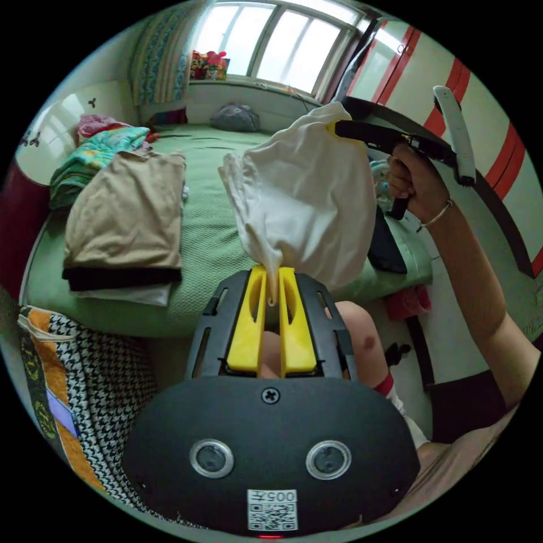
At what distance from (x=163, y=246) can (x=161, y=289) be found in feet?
0.351

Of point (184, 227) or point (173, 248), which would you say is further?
point (184, 227)

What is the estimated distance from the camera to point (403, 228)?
948 millimetres

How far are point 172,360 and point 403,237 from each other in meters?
1.639

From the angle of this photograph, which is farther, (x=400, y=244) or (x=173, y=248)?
(x=400, y=244)

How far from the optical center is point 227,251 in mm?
461

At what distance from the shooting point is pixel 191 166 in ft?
2.025

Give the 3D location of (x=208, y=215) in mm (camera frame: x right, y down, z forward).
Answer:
(-225, -204, 485)

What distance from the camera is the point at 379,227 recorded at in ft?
2.504

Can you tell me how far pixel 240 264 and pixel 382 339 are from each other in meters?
1.366

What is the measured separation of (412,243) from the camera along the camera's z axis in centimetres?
89.5

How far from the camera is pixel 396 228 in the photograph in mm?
888

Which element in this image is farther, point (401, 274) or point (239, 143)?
point (239, 143)

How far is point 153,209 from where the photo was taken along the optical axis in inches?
12.32

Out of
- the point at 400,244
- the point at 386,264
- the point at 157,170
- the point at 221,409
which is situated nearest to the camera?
the point at 221,409

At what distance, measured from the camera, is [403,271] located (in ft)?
2.224

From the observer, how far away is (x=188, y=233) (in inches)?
17.36

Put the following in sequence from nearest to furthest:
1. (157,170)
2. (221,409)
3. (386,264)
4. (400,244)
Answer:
(221,409), (157,170), (386,264), (400,244)

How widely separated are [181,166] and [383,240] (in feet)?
3.140

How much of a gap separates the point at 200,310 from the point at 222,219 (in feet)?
1.005

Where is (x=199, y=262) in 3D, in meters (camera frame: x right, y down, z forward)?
(-0.216, -0.040, 0.421)

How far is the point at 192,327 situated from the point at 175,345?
535mm

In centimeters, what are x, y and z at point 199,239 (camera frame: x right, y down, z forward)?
(-23.2, -11.2, 44.5)
